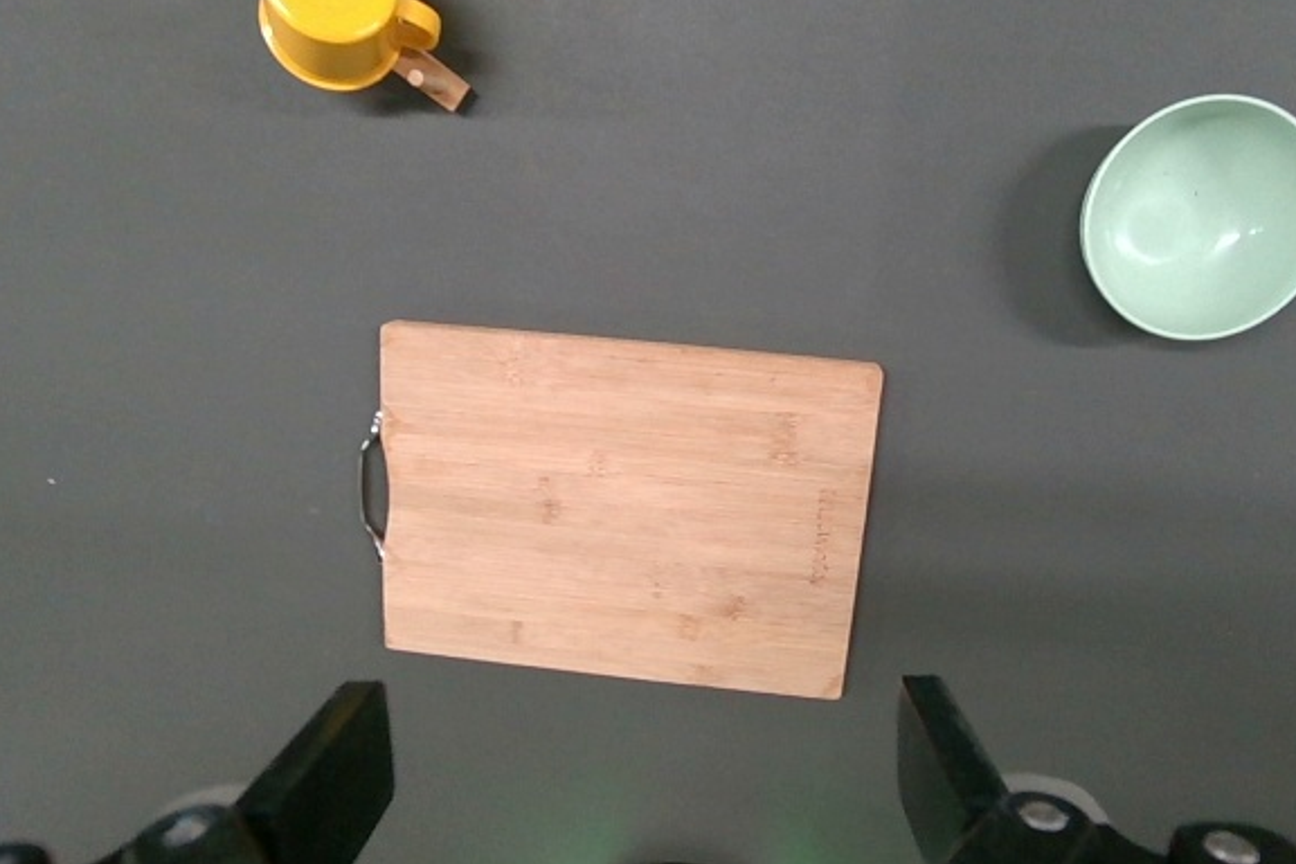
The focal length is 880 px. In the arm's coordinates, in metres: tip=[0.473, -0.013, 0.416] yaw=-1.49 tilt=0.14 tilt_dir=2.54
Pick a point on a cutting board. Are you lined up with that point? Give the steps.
Cutting board: pixel (617, 507)
Spot straight below the gripper: (742, 377)
Error right in the picture ≈ -0.085 m
Error up in the picture ≈ -0.088 m
Picture right, in the arm's axes = (cos(yaw), sin(yaw)) = (cos(-1.49), sin(-1.49)) = (0.081, -0.997)
Picture up, in the arm's axes = (-sin(yaw), cos(yaw)) = (0.997, 0.081)
Move = error right × picture right + error up × picture up = -0.085 × (0.081, -0.997) + (-0.088) × (0.997, 0.081) = (-0.095, 0.078) m
New position = tip + move = (0.473, -0.013) + (-0.095, 0.078) = (0.378, 0.065) m
Distance to move = √((-0.095)² + 0.078²) = 0.123 m
Lined up (within 0.02 m)? 0.123 ≥ 0.02, so no
